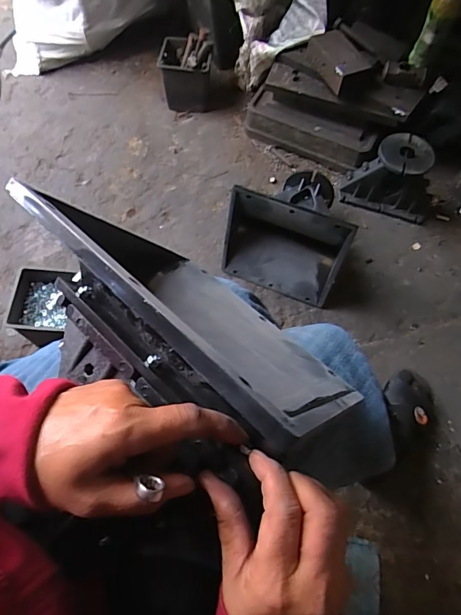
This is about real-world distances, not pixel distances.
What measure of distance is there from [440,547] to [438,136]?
0.904 m

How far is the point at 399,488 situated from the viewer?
767mm

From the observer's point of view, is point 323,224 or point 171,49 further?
point 171,49

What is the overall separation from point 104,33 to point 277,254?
0.832m

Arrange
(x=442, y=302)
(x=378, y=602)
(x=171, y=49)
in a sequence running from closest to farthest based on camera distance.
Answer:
(x=378, y=602), (x=442, y=302), (x=171, y=49)

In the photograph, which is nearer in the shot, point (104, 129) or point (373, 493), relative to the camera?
point (373, 493)

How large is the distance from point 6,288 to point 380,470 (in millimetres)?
822

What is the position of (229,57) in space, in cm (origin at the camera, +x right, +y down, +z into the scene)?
(-0.3, -72.0, 121.9)

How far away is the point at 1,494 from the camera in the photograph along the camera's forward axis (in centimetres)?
22.8

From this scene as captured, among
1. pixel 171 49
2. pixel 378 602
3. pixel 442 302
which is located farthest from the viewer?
pixel 171 49

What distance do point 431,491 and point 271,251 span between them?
21.66 inches

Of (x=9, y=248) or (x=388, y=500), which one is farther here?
(x=9, y=248)

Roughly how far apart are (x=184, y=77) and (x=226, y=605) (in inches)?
43.27

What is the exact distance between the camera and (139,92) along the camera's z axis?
1.185 meters

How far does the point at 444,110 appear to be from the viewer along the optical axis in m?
1.016

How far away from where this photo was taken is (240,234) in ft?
3.081

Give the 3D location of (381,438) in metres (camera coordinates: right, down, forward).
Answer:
(0.149, 0.128, 0.416)

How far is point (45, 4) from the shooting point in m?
1.113

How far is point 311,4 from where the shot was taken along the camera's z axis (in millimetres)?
1061

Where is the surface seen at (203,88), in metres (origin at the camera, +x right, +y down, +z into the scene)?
(-0.068, -0.546, 1.056)

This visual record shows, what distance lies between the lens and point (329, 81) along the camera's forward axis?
1.005 metres

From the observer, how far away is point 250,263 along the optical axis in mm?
926

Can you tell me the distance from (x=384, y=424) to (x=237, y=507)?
214 millimetres
